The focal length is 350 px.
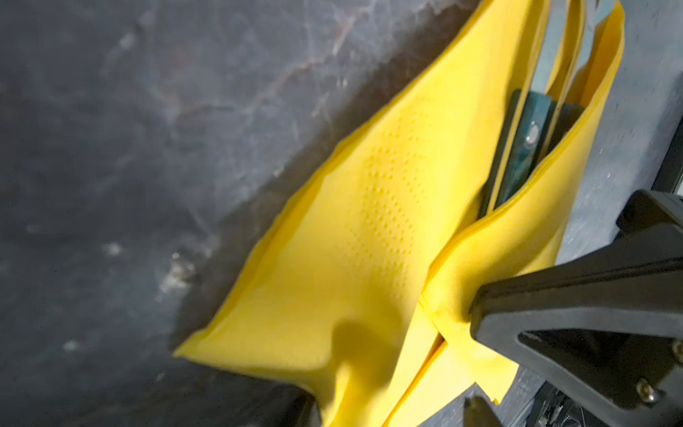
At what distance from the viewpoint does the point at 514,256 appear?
4.90 inches

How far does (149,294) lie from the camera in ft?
0.20

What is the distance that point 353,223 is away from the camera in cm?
7.8

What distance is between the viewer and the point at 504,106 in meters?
0.10

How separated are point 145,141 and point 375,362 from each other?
2.95 inches

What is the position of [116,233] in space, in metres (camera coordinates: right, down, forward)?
(-0.032, 0.003, 0.055)

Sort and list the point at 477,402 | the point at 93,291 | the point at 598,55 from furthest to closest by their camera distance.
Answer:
the point at 598,55, the point at 477,402, the point at 93,291

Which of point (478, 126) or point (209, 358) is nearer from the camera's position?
point (209, 358)

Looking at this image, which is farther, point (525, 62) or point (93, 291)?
point (525, 62)

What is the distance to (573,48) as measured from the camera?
114mm

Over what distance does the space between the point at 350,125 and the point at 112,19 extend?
1.62 inches

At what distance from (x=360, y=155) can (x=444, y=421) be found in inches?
6.34

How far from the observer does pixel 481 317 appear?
11.4 centimetres

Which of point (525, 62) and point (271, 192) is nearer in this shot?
point (271, 192)

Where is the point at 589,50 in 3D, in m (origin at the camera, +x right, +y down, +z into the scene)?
(0.093, -0.057, 0.121)

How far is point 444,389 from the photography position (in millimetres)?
136

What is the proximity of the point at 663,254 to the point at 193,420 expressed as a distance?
5.68 inches

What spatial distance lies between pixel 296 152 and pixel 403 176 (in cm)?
2.6

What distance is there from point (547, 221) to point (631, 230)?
4.9 centimetres

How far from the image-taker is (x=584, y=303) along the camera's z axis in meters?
0.10

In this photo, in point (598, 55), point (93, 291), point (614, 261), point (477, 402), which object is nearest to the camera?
point (93, 291)

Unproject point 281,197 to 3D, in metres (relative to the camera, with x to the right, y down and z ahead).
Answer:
(-0.011, -0.003, 0.071)

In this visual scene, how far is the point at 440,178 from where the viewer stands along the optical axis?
0.09 m
